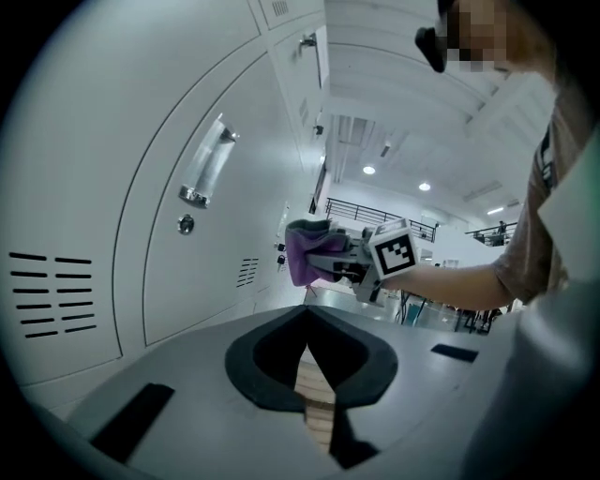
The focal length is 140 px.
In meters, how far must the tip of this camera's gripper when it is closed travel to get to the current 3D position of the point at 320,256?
0.146

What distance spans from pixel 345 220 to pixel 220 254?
652.6 cm

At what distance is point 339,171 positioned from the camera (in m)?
5.882

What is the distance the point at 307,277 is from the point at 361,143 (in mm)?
5569

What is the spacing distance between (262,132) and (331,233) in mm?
210

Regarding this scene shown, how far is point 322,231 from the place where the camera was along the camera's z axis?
248mm

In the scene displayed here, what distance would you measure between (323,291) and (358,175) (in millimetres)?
5444

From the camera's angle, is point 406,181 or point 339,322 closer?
point 339,322

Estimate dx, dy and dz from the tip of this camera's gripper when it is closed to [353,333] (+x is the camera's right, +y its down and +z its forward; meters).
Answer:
(0.020, -0.002, -0.043)

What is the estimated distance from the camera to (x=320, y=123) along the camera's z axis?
493 millimetres

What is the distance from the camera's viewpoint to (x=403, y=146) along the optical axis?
3.543 m

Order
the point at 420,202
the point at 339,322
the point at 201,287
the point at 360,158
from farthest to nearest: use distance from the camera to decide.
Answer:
1. the point at 420,202
2. the point at 360,158
3. the point at 201,287
4. the point at 339,322

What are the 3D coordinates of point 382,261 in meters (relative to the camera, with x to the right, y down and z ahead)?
(0.119, 0.032, 0.190)

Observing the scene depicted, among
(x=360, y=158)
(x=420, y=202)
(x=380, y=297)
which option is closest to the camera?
(x=380, y=297)

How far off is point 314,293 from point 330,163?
5.253 metres

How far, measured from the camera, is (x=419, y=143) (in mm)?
3123

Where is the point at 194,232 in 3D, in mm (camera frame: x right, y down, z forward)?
(-124, -7, 141)

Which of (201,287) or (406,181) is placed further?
(406,181)

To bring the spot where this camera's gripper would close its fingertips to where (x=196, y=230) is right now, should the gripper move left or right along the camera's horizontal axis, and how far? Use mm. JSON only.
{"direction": "left", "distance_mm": 131}

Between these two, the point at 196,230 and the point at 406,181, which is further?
the point at 406,181

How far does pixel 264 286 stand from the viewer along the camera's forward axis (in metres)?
0.407

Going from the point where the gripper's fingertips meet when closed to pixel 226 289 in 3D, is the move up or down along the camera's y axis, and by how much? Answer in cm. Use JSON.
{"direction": "down", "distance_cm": 3.5}

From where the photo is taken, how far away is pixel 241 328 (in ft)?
0.230

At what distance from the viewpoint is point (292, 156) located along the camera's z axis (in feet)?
1.126

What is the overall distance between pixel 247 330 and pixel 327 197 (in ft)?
22.058

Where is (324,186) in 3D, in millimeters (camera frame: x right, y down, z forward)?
(1019, -2390, 6094)

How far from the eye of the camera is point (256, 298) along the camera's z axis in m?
0.365
